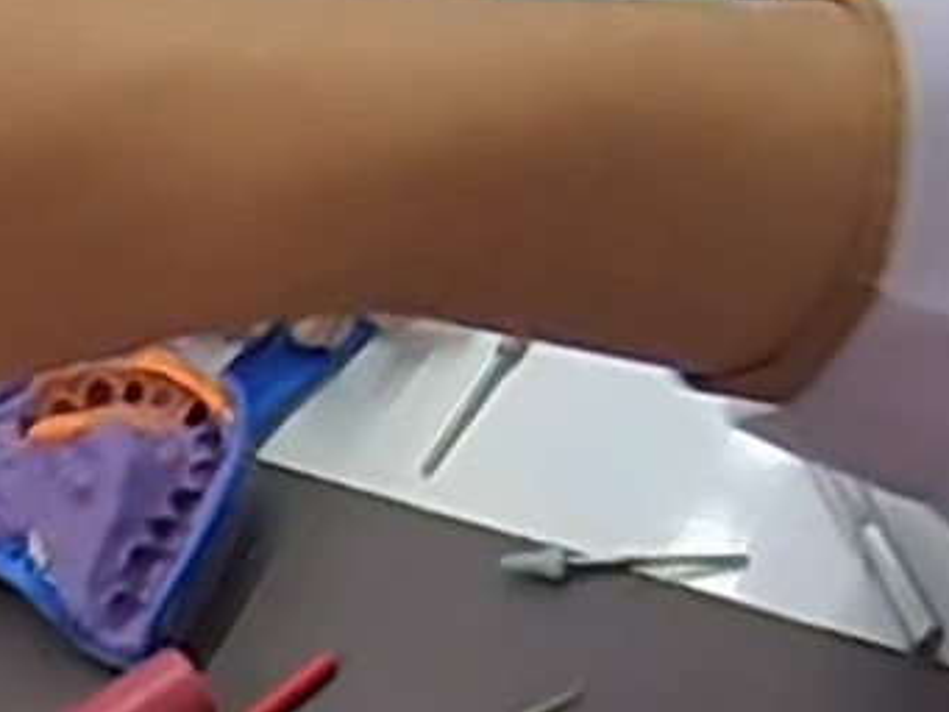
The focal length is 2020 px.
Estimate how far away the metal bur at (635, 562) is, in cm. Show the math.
Opposite edges: (498, 564), (748, 564)
Physical span ≈ 5.0 cm
Span in pixels = 748 − 498 = 250 px
Depth = focal length × physical span ÷ span in pixels = 2020 × 5.0 ÷ 250 = 40.4 cm
